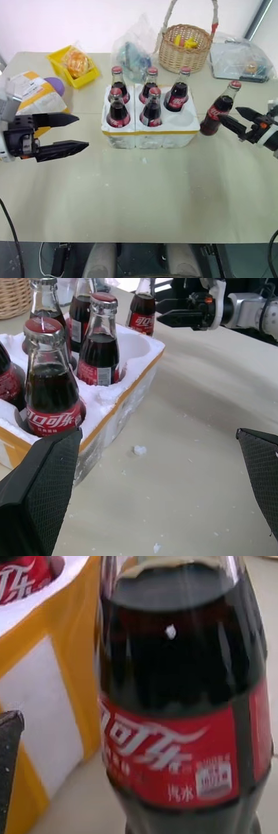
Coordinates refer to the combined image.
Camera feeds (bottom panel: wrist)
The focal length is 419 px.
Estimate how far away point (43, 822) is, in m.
0.205
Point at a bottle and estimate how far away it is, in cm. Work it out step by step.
Position in the image: (177, 713)
Opposite edges: (99, 677), (265, 668)
Size in pixels = √((265 − 99)² + (677 − 668)²) = 166 px
Real size ≈ 4.4 cm
Distance = focal length × real size ÷ size in pixels = 419 × 4.4 ÷ 166 = 11.1 cm
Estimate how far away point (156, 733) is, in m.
0.108
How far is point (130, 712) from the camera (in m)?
0.109
